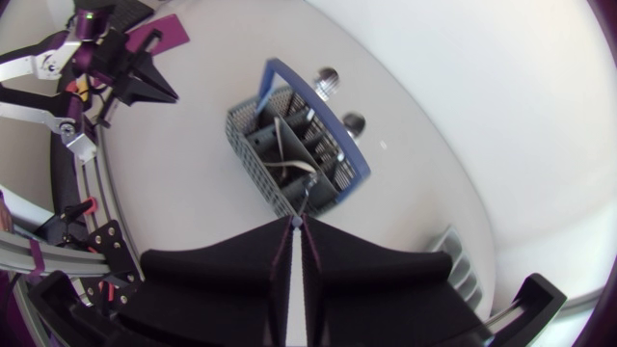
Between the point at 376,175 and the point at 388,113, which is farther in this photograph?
the point at 388,113

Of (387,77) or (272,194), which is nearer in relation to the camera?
(272,194)

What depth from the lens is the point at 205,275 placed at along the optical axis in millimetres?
42

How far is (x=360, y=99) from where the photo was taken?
593 millimetres

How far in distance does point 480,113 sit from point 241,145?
672 mm

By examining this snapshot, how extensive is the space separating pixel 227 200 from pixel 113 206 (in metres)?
0.236

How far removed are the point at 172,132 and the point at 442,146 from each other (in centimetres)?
77.4

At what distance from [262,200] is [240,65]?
374mm

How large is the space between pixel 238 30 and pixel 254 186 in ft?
1.744

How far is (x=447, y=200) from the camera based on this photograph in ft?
1.740

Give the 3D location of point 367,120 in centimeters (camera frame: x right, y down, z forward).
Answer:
(18.3, -11.2, 56.5)

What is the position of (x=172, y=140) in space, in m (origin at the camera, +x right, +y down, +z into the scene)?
(-0.276, -0.048, 0.416)

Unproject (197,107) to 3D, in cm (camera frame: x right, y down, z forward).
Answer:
(-23.9, -12.9, 46.2)

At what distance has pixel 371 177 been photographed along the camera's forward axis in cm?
49.5

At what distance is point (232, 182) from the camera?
1.359 ft

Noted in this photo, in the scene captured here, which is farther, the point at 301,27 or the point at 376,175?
the point at 301,27

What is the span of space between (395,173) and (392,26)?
0.503 metres

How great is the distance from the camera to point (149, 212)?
34.7 centimetres

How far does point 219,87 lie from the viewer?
0.498m

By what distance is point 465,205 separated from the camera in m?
0.543

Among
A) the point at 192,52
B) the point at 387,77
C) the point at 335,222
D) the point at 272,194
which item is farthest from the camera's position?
the point at 387,77

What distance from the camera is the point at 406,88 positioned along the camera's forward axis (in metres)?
0.682

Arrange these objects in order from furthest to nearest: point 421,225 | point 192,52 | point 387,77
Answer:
point 387,77 > point 192,52 > point 421,225
